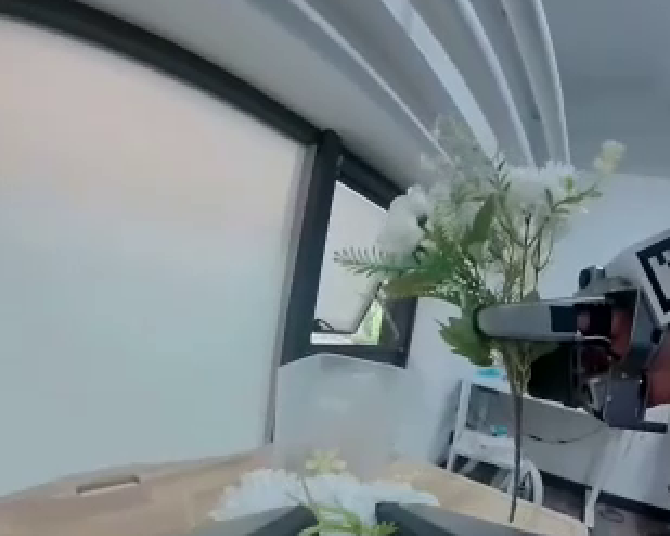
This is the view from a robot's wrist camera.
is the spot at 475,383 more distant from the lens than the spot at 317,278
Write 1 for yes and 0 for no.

1

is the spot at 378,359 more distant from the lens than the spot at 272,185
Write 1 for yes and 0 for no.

1

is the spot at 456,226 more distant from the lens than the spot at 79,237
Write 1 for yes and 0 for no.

0

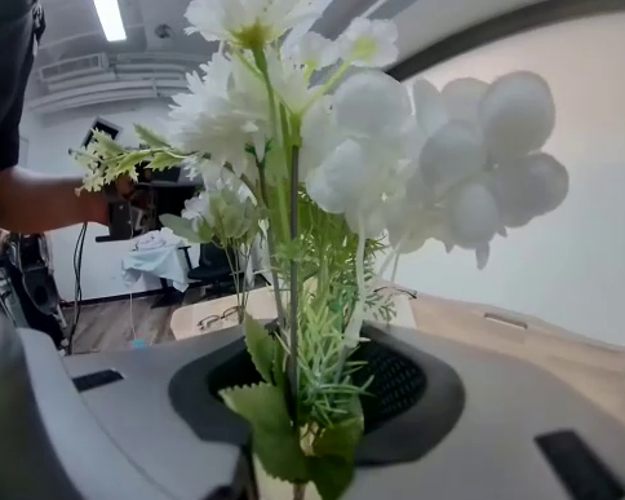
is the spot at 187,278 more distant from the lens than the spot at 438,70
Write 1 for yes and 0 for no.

1

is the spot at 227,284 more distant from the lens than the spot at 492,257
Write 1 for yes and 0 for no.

1

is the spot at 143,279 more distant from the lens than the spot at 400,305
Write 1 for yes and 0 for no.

1

